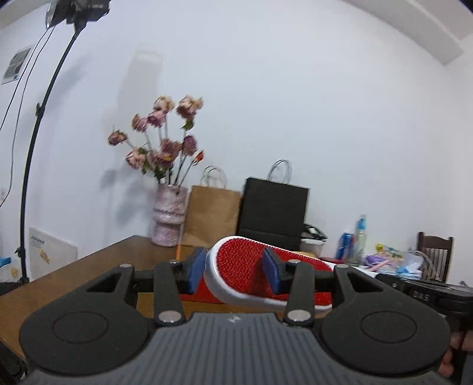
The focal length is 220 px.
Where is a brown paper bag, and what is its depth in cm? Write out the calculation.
Pixel: (212, 209)
Endpoints: (187, 214), (236, 221)
Size in pixels = √((236 − 187)² + (221 − 214)²) = 49 px
True size ≈ 20.5 cm
Distance from the camera = focal length × true size ÷ size in pixels = 220 × 20.5 ÷ 49 = 92.0 cm
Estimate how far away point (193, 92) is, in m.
0.93
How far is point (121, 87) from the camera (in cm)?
90.9
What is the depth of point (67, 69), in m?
0.89
